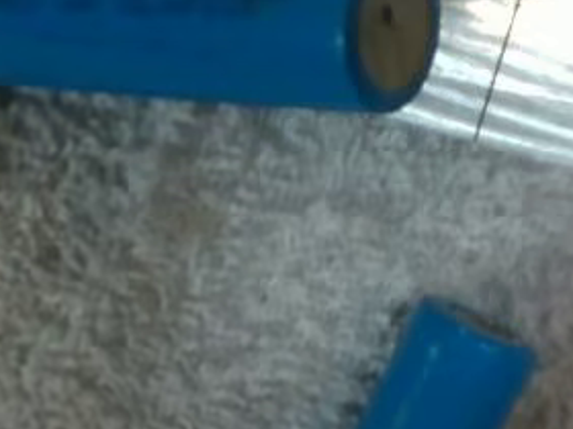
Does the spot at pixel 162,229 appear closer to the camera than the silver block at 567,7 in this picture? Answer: No
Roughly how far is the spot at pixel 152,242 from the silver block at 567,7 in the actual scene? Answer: 63mm
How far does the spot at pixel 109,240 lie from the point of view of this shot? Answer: 168mm
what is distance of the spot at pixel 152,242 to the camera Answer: 169mm
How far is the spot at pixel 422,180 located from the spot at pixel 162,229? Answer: 36mm
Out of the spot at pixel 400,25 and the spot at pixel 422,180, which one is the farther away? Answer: The spot at pixel 422,180
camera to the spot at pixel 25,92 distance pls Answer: 166mm
